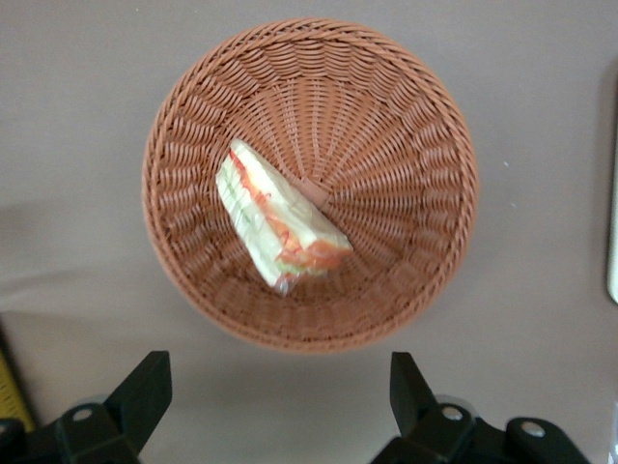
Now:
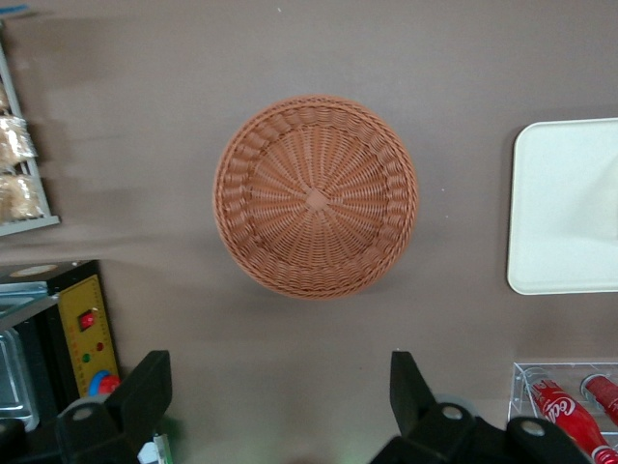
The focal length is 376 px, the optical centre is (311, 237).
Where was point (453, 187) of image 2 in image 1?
[522, 157]
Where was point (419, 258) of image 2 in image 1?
[473, 270]
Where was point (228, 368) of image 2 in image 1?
[207, 445]
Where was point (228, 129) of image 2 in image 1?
[161, 97]
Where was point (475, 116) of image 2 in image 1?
[557, 38]
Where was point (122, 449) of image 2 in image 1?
on the gripper
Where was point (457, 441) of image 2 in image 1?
on the gripper
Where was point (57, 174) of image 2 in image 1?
out of view
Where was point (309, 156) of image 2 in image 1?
[293, 128]
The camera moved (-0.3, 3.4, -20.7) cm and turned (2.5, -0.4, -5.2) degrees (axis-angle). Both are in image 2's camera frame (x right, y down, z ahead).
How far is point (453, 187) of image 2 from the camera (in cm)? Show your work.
In image 1: (522, 157)
Lens distortion: small
Corrected for the turn = (522, 157) rotated by (-2.5, 0.4, 5.2) degrees = (530, 193)
Parallax in x = 530 - 453 = 77 px
Pixels from centre = 530 - 311 = 219 px
Depth = (focal length * move right - pixels from centre * move ahead) / parallax = (376 * (-0.3) - 219 * (-20.7)) / 77 = (-112.8 - (-4533.3)) / 77 = 4420.5 / 77 = 57.4 cm
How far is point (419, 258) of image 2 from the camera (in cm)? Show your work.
In image 1: (473, 270)
Lens distortion: small
Corrected for the turn = (473, 270) rotated by (-2.5, 0.4, 5.2) degrees = (473, 302)
Parallax in x = 473 - 419 = 54 px
Pixels from centre = 473 - 311 = 162 px
Depth = (focal length * move right - pixels from centre * move ahead) / parallax = (376 * (-0.3) - 162 * (-20.7)) / 54 = (-112.8 - (-3353.4)) / 54 = 3240.6 / 54 = 60.0 cm
